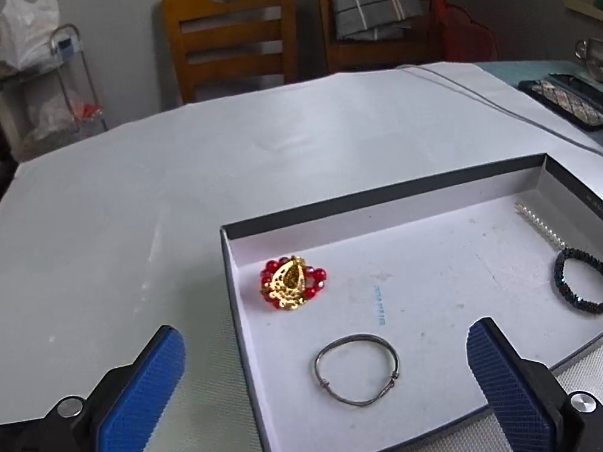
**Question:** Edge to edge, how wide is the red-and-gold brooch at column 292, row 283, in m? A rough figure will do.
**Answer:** 0.04 m

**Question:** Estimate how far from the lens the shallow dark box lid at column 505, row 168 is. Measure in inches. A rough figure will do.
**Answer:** 12 in

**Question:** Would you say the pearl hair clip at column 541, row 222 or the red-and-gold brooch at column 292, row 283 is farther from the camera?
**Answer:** The pearl hair clip

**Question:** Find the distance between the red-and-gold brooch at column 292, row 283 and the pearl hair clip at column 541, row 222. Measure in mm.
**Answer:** 217 mm

